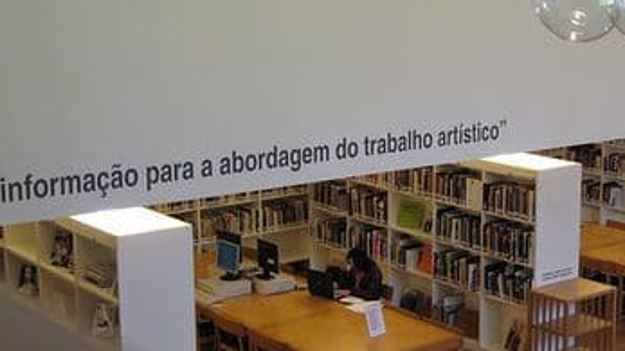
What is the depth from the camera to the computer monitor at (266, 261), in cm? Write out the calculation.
Opposite edges: (267, 240), (267, 278)
Actual size across the line of sight ≈ 36.1 cm
Size in the image = 278 - 240 = 38 px
Focal length ≈ 1130 px
Depth = focal length × actual size / size in the image = 1130 × 36.1 / 38 = 1073.5 cm
